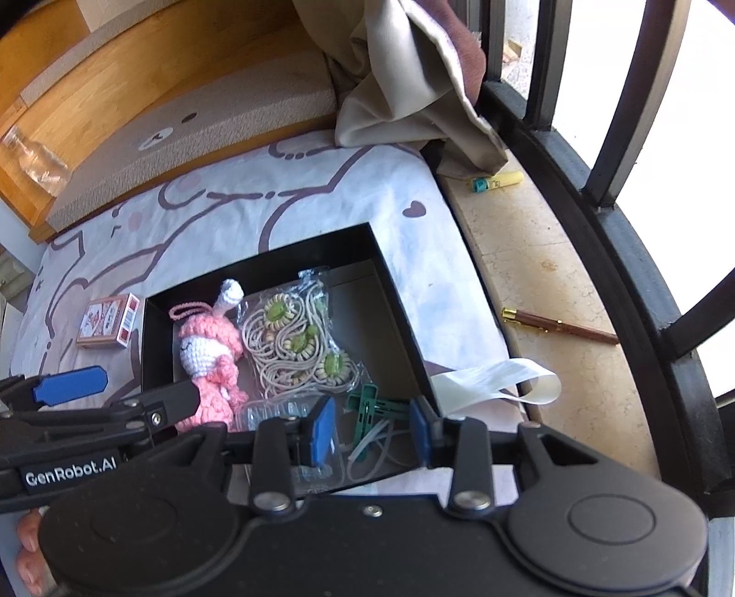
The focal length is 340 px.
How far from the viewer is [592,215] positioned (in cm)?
24.8

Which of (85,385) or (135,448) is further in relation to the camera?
(85,385)

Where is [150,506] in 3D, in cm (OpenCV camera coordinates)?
(-4.1, 3.5, 4.6)

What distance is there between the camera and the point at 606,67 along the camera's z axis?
184 mm

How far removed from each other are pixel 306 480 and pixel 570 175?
13.71 inches

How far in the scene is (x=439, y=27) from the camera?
0.820ft

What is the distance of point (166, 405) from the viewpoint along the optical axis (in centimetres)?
12.3

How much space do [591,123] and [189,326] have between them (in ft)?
1.31

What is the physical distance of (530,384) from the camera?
0.24 meters

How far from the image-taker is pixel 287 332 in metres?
0.25

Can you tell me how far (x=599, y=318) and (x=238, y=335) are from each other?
0.36 metres

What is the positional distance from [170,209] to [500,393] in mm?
453

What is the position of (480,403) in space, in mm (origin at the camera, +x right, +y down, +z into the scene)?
(83, 68, 254)

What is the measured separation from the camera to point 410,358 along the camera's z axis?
234mm

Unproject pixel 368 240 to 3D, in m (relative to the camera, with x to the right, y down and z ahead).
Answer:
(-0.006, -0.060, 0.263)

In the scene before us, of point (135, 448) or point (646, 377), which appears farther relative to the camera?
point (646, 377)

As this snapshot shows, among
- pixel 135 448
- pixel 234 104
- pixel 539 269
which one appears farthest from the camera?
pixel 234 104

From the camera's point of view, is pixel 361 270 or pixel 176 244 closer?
pixel 361 270

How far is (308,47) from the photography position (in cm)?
46.7

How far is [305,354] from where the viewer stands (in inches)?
9.67

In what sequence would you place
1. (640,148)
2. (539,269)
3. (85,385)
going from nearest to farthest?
(85,385)
(640,148)
(539,269)

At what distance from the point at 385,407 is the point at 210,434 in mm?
154
